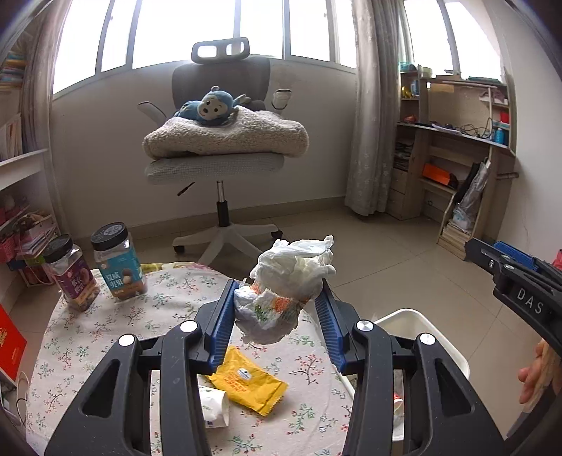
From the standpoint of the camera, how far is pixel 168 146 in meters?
0.587

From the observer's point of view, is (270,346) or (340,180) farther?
(340,180)

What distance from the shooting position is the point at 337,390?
247mm

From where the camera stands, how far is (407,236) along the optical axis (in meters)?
1.208

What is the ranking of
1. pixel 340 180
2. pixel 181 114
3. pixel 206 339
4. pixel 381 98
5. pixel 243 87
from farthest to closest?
pixel 340 180 > pixel 381 98 > pixel 243 87 > pixel 181 114 > pixel 206 339

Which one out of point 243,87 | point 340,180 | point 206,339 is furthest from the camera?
point 340,180

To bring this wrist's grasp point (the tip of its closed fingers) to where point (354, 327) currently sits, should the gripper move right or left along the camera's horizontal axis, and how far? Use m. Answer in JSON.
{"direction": "right", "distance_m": 0.030}

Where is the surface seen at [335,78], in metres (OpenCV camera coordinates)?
(0.413, -1.083, 1.196)

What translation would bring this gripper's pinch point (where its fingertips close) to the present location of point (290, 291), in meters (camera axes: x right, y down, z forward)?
(0.007, -0.007, -0.033)

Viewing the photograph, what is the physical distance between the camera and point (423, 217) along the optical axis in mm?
1487

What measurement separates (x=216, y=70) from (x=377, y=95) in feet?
3.076

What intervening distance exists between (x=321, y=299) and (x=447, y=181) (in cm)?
158.6

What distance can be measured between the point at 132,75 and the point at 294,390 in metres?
1.504

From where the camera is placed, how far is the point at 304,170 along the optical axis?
56.05 inches

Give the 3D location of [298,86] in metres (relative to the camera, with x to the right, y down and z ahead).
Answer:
(0.139, -0.935, 1.156)

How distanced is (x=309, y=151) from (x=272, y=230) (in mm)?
631

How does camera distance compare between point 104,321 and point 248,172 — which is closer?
point 104,321

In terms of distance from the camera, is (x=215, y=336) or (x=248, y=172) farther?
(x=248, y=172)

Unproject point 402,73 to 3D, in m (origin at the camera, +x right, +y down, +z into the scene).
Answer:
(1.066, -1.356, 1.231)

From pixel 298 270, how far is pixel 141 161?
4.233 ft

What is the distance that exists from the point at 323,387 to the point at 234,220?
1.225 meters

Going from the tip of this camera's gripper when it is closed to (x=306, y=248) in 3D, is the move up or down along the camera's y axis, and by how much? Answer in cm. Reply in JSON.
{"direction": "up", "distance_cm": 2.7}

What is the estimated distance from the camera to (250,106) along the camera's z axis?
2.852 ft

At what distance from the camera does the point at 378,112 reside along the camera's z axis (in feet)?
3.497

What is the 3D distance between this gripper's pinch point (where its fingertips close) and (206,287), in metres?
0.389

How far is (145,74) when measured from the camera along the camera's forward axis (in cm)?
80.9

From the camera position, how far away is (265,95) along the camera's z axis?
0.886m
